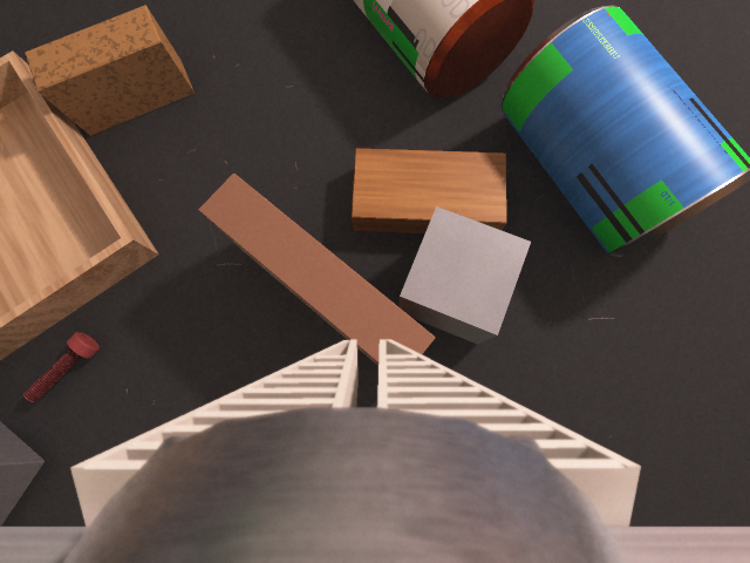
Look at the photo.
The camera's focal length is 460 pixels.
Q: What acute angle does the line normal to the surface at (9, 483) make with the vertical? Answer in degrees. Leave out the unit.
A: 78
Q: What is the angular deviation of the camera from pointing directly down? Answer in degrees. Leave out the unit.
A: 13
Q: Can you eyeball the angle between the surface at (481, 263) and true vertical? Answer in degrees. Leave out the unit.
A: 90
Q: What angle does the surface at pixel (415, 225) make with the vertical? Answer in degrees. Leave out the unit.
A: 0
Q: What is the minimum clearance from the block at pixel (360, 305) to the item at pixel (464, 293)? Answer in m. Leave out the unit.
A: 0.007
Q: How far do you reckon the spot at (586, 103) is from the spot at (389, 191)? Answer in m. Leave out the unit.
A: 0.106
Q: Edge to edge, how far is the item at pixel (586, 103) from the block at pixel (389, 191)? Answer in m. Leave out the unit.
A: 0.013
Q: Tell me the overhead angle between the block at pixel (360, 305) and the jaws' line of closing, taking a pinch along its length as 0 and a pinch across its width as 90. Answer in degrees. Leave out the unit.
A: 40
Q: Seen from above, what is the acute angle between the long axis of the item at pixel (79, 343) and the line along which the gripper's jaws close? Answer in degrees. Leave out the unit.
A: 47
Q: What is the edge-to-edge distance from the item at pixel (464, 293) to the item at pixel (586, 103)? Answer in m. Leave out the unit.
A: 0.040
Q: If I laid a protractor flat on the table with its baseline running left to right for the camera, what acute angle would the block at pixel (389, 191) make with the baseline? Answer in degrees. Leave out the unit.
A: 3
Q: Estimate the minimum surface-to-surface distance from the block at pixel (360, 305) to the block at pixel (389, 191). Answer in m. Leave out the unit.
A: 0.028
